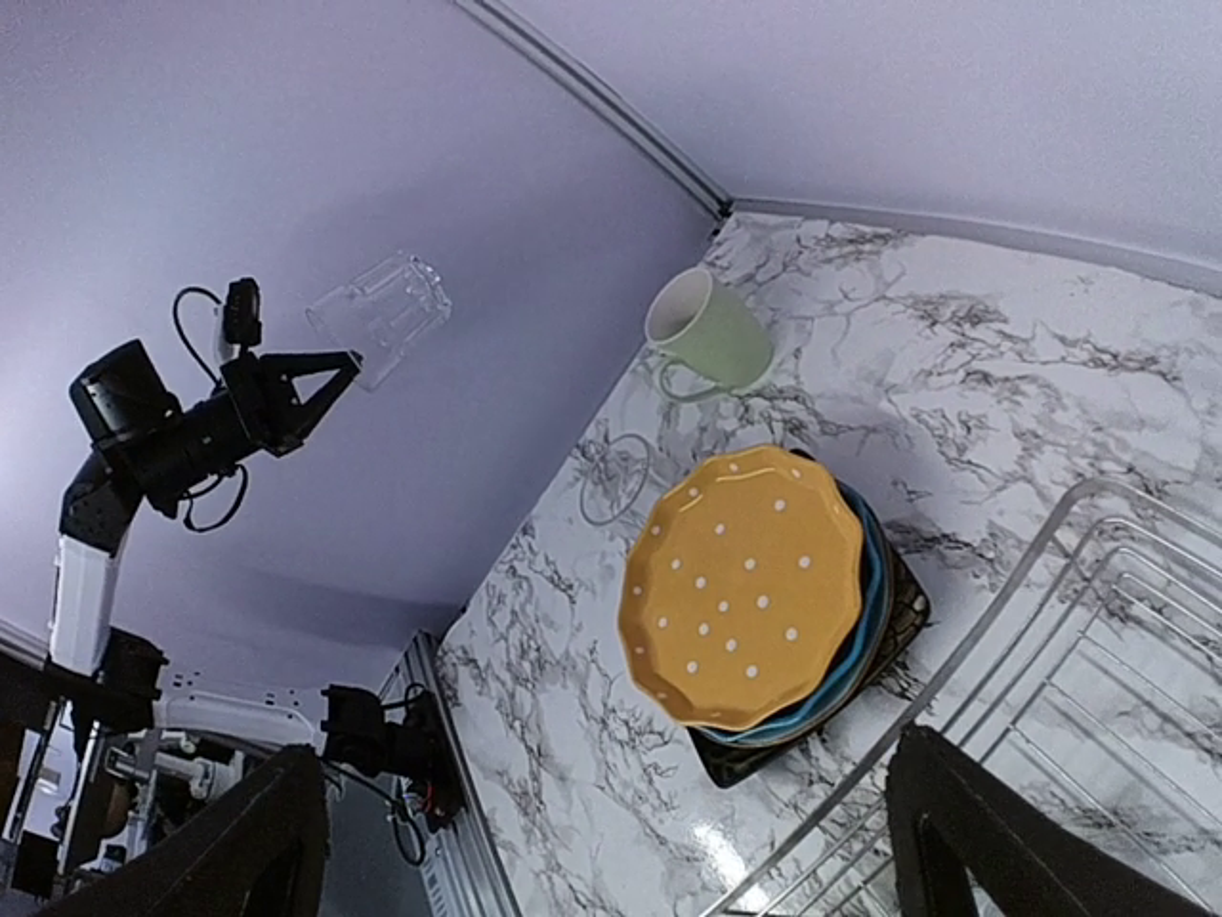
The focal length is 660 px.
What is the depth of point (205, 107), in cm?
57.4
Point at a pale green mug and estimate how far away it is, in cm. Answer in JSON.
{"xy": [697, 323], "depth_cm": 53.8}
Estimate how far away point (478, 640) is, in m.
0.771
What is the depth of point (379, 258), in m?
0.718
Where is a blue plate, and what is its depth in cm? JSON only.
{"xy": [837, 686], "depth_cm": 35.0}
